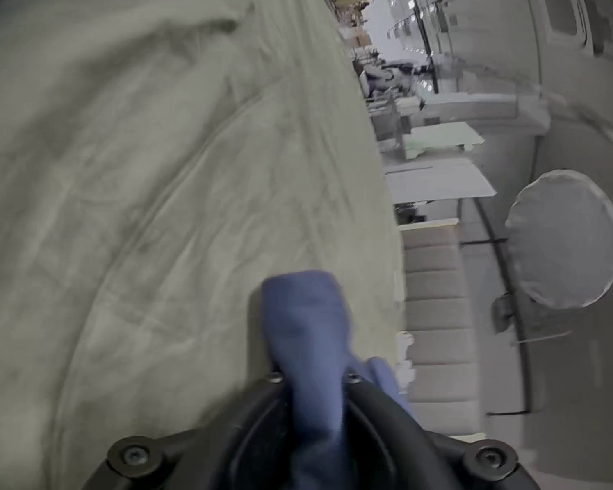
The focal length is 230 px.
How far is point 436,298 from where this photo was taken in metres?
0.985

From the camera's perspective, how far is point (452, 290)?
0.962 metres

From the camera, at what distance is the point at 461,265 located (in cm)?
101.3

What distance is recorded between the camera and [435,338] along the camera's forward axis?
879mm

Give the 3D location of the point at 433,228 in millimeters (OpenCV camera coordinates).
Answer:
(738, -104, 1230)

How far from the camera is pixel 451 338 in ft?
2.777

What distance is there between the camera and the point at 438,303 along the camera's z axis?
96.3cm

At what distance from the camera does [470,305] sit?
2.880ft

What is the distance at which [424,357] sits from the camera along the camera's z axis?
2.809 ft

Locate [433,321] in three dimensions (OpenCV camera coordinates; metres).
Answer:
(0.580, 0.344, 0.926)

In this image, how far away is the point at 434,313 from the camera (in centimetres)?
94.6
